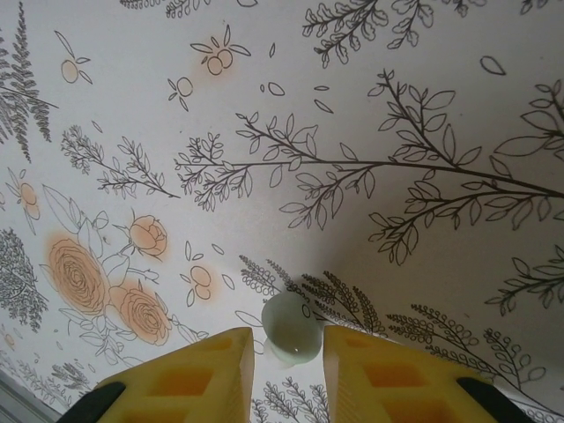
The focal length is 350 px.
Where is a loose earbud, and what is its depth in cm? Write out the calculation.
Location: (291, 329)
Opposite edges: (268, 300), (314, 358)
Size in the image = √((314 - 268)² + (358 - 300)²) = 74 px
Actual size ≈ 2.2 cm
Distance = focal length · actual size / size in the image = 350 · 2.2 / 74 = 10.4 cm
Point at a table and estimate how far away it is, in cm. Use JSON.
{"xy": [397, 88], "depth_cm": 8.0}
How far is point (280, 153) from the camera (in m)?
0.097
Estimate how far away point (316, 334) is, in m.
0.105
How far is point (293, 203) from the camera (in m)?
0.100
